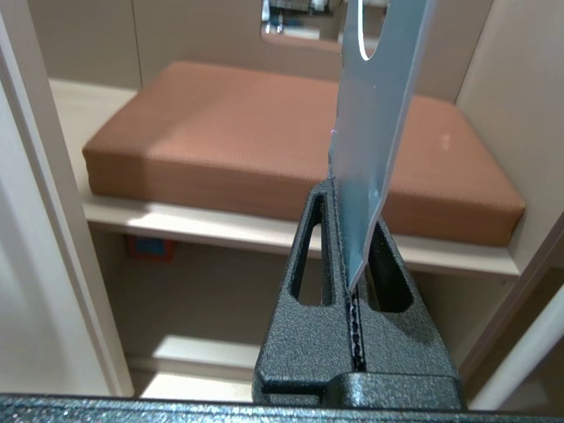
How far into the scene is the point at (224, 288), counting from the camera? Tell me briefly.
Maybe 0.928 m.

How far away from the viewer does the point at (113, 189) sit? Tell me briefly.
0.613 m from the camera.

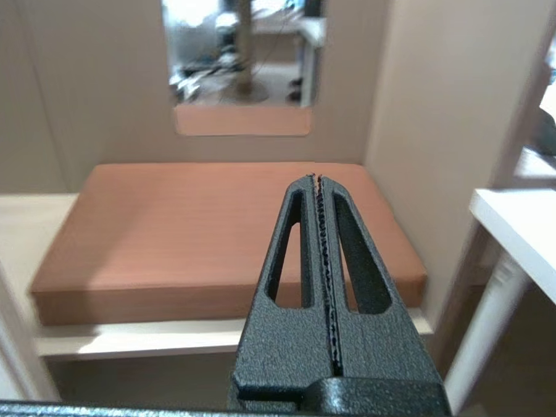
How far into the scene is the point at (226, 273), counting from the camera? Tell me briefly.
Maybe 0.686 m.

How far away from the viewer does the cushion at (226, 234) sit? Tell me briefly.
0.773 m from the camera.

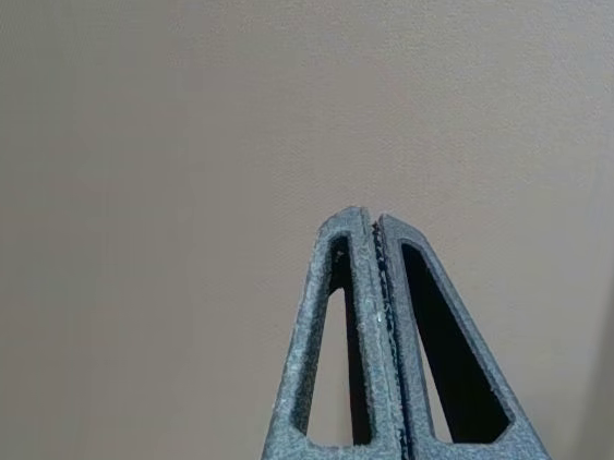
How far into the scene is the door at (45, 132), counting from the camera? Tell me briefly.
Maybe 0.377 m.

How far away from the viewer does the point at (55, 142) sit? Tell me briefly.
0.379 m from the camera.

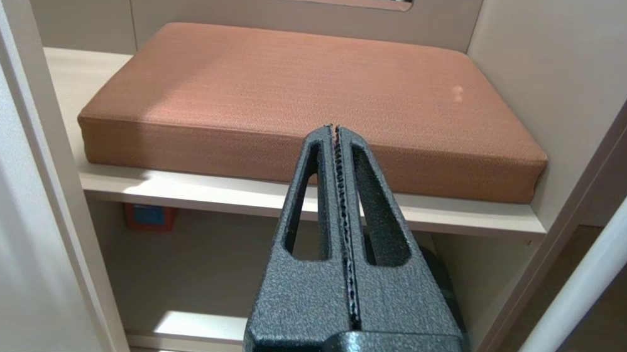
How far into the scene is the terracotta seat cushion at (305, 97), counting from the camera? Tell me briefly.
Maybe 0.654 m.

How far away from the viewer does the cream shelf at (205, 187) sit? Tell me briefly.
0.592 m from the camera.

